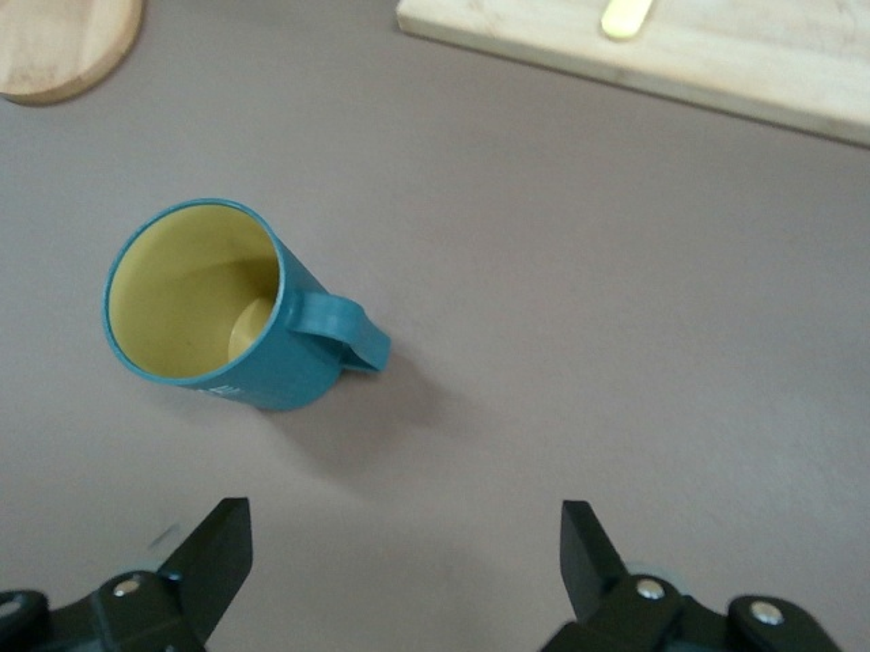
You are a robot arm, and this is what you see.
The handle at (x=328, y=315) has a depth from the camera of 22 centimetres.
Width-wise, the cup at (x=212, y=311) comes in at 7 centimetres.
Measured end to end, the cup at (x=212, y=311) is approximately 12 centimetres.
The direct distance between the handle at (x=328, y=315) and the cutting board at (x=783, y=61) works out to 29 centimetres.
